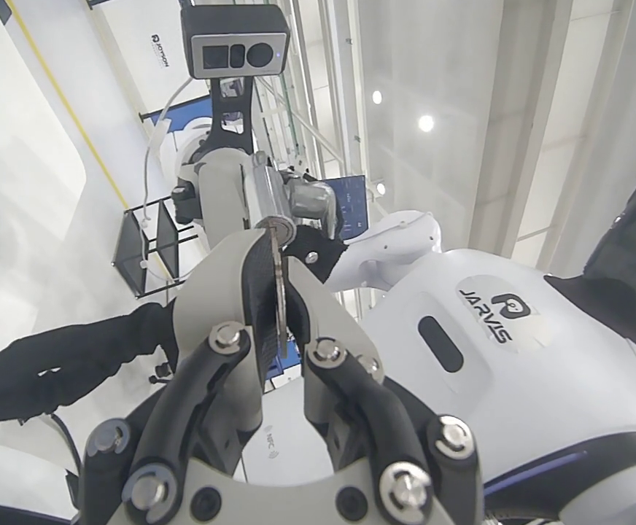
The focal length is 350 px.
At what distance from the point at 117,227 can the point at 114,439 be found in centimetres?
280.4

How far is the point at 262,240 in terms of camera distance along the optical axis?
0.117 metres

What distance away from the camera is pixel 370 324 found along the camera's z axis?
45.9cm

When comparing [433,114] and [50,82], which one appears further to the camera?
[433,114]

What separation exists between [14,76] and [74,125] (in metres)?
2.328

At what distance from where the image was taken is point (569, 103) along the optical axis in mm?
2778

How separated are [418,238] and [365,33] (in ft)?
14.374

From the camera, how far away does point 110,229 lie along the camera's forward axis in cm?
231.6

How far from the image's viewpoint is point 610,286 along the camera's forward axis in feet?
1.461

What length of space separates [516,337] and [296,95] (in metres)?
5.039

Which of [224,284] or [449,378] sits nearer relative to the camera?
[224,284]

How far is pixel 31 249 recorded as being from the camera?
0.348 m

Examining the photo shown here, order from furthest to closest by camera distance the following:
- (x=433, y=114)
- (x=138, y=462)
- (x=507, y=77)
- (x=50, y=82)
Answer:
(x=433, y=114)
(x=507, y=77)
(x=50, y=82)
(x=138, y=462)

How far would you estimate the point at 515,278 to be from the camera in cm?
40.4

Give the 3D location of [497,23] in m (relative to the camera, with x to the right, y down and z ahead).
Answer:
(1.456, -1.927, 2.834)

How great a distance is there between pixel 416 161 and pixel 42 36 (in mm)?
3732

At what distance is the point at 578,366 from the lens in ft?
1.080

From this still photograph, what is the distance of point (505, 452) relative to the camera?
31.9 centimetres

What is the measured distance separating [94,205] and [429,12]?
135.06 inches

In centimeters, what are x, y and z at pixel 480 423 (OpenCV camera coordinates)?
(14.4, 14.3, 32.6)

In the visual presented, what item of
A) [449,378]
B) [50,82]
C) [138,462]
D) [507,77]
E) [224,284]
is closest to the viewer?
[138,462]

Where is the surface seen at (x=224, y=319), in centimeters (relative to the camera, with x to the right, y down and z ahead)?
(-2.6, 1.6, 9.6)

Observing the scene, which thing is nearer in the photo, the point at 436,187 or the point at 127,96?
the point at 127,96
